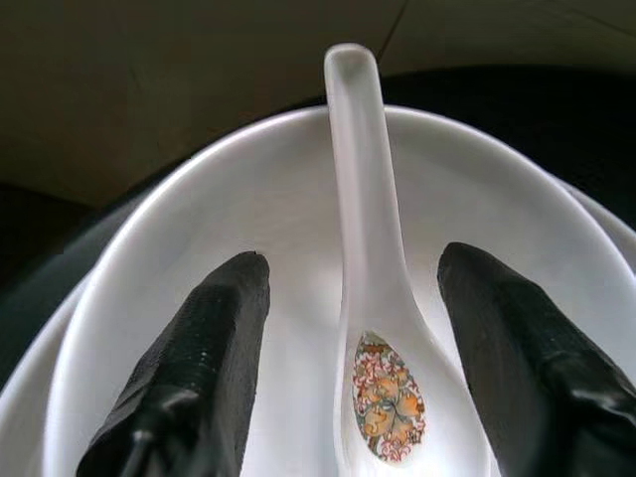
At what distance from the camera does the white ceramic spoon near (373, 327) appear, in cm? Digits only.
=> 13.6
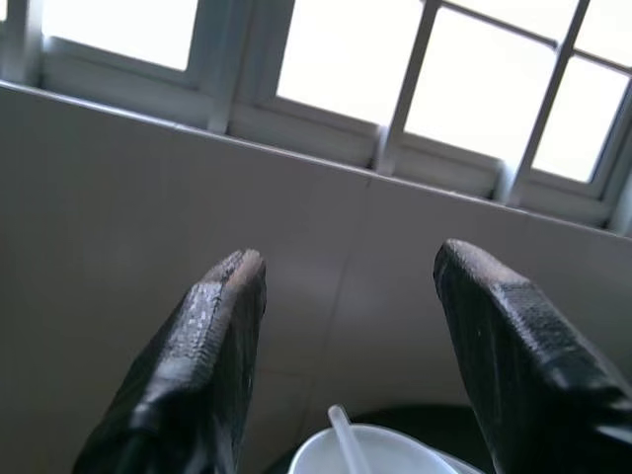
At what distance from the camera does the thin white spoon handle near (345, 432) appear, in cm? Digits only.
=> 32.6
